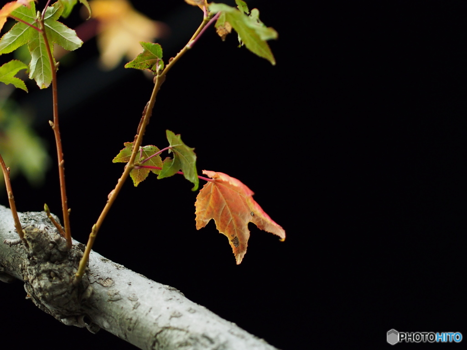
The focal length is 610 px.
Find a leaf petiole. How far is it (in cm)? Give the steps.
Pixel: (177, 172)
Opposite edges: (135, 165), (215, 180)
Size in the image = √((215 − 135)² + (180 − 165)²) = 81 px
Real size ≈ 4.2 cm
Depth = focal length × real size ÷ size in the image = 610 × 4.2 ÷ 81 = 31.6 cm
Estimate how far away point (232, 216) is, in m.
0.338
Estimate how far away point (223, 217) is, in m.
0.340
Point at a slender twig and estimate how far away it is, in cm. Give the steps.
Pixel: (135, 152)
Opposite edges: (73, 281), (206, 18)
Size in the image = √((206 − 73)² + (281 − 18)²) = 295 px
Real size ≈ 14.9 cm
Depth = focal length × real size ÷ size in the image = 610 × 14.9 ÷ 295 = 30.8 cm
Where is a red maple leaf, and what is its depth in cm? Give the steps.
Pixel: (232, 211)
Opposite edges: (203, 173), (282, 240)
Size in the image = √((282 − 203)² + (240 − 173)²) = 104 px
Real size ≈ 5.8 cm
Depth = focal length × real size ÷ size in the image = 610 × 5.8 ÷ 104 = 34.0 cm
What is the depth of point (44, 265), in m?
0.322
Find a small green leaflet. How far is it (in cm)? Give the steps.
Pixel: (180, 160)
Opposite edges: (168, 130), (192, 190)
Size in the image = √((192 − 168)² + (190 − 130)²) = 65 px
Real size ≈ 3.2 cm
Depth = focal length × real size ÷ size in the image = 610 × 3.2 ÷ 65 = 30.0 cm
